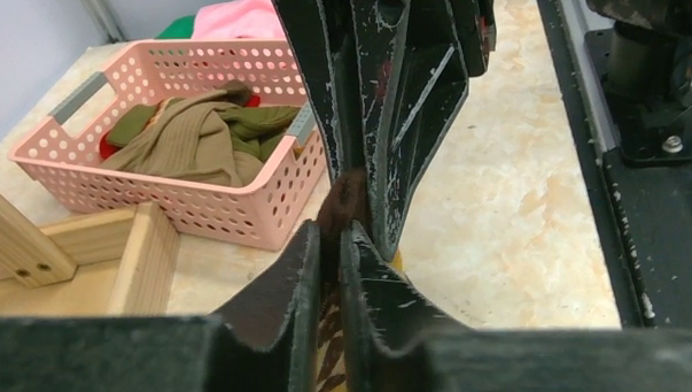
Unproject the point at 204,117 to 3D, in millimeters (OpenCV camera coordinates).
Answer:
(-138, -76, 477)

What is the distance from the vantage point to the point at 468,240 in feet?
1.269

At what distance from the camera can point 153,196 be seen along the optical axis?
41.5cm

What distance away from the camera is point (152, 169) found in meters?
0.475

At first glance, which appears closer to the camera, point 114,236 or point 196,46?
point 114,236

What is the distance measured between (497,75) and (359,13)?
41.9 centimetres

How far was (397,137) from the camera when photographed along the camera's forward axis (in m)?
0.163

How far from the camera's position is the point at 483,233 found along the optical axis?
38.9 centimetres

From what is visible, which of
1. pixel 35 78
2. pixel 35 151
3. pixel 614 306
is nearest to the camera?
pixel 614 306

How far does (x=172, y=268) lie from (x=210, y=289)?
0.147 ft

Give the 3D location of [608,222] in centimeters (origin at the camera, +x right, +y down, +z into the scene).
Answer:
(19.6, 1.9, 37.7)

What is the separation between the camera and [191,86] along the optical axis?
1.953 feet

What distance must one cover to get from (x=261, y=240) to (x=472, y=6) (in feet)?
0.938

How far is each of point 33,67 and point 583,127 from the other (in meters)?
0.754

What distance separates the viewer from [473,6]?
167 millimetres

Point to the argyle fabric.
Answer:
(332, 348)

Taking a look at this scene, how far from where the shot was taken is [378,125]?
0.494 feet

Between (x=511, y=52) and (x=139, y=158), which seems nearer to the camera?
(x=139, y=158)
